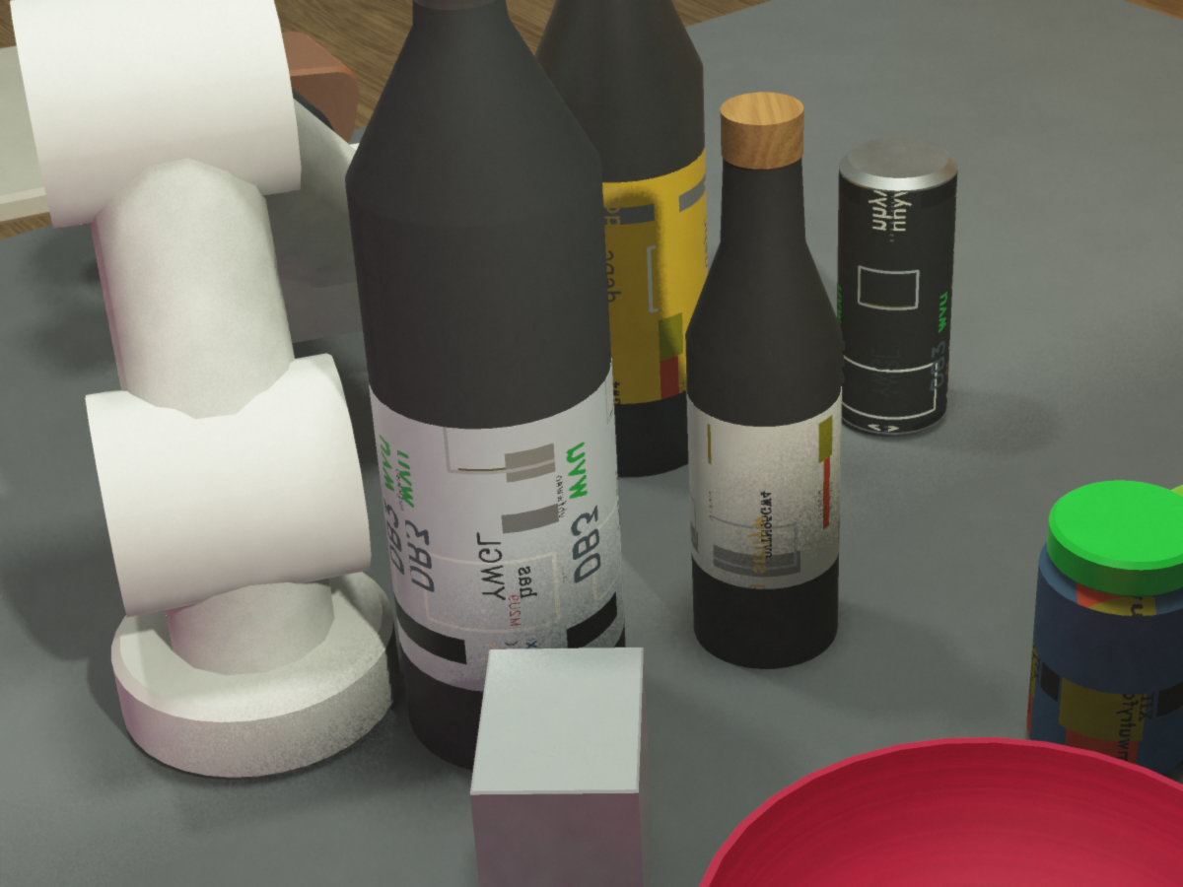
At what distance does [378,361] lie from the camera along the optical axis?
0.741m

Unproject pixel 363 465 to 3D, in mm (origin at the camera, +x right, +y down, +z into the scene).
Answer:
(-108, 11, 1009)

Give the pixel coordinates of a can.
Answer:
[895,283]

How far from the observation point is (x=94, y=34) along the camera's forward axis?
2.488 ft

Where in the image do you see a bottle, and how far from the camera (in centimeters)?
[764,408], 79.7 centimeters

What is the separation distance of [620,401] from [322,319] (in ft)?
0.456

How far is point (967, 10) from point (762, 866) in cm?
91.2

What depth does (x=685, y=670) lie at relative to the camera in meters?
0.863

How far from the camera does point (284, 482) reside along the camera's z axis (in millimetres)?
773

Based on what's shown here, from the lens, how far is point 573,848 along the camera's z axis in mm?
688

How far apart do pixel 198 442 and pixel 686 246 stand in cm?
26.4

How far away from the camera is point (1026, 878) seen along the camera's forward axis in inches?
28.71

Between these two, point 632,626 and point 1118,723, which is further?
point 632,626

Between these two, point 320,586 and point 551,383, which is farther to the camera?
point 320,586

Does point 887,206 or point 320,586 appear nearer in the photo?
point 320,586

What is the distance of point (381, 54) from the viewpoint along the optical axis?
3.603m

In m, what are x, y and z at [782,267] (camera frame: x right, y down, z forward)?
(0.070, -0.065, 0.782)

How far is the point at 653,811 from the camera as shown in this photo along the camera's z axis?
792 millimetres

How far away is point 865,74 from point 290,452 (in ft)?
2.367
